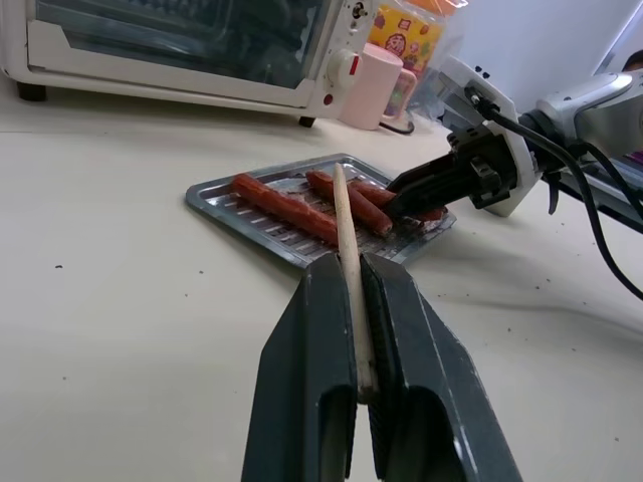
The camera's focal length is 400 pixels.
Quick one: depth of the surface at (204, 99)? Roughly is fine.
approximately 37 cm
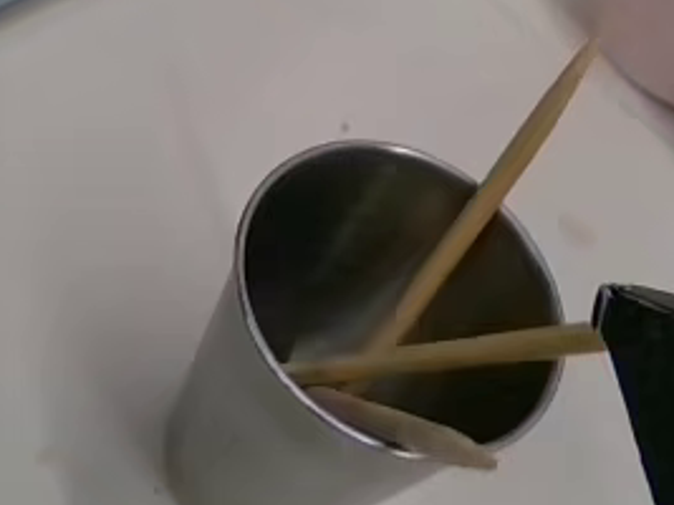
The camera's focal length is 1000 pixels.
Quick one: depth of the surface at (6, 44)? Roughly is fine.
approximately 29 cm
